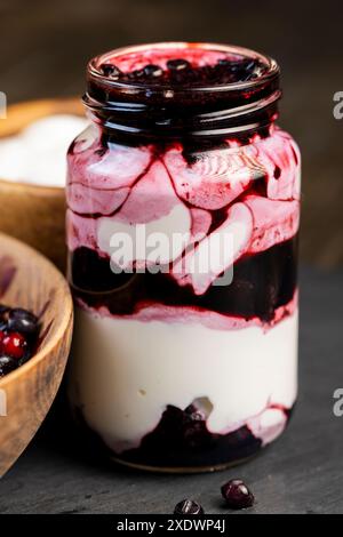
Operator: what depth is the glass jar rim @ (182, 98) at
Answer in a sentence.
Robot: In camera coordinates, the glass jar rim @ (182, 98) has a depth of 0.495 meters.
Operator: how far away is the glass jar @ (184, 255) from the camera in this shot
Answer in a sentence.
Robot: The estimated depth of the glass jar @ (184, 255) from the camera is 0.507 meters.
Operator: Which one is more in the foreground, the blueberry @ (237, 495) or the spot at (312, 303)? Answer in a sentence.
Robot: Comparing the blueberry @ (237, 495) and the spot at (312, 303), the smaller distance from the camera belongs to the blueberry @ (237, 495).
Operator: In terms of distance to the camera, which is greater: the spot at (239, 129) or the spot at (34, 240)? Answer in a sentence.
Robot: Given the spot at (239, 129) and the spot at (34, 240), the farther one from the lens is the spot at (34, 240).
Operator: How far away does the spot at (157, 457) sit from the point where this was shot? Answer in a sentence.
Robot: In this image, the depth of the spot at (157, 457) is roughly 0.529 meters.
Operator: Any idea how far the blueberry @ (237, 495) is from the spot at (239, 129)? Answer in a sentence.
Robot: Taking depth into account, the blueberry @ (237, 495) and the spot at (239, 129) are 0.113 meters apart.
